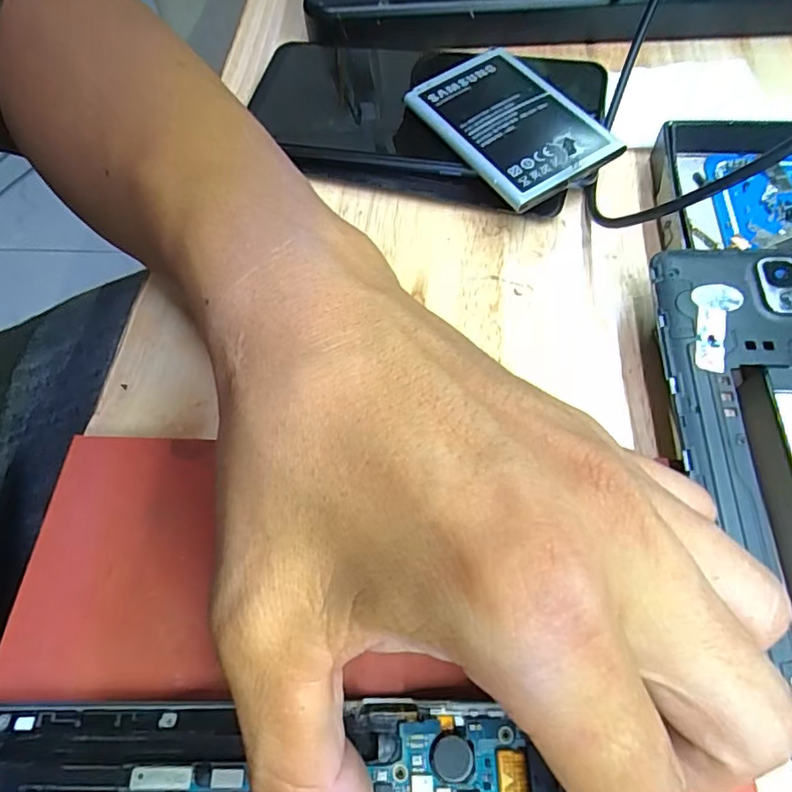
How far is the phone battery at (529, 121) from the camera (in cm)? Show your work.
Opposite edges: (405, 95), (625, 148)
Real size ~ 9.1 cm
Size in pixels = sqrt((625 - 405)**2 + (148 - 95)**2) = 226 px
Focal length ~ 530 px
Distance from the camera = focal length * real size / size in pixels = 530 * 9.1 / 226 = 21.3 cm
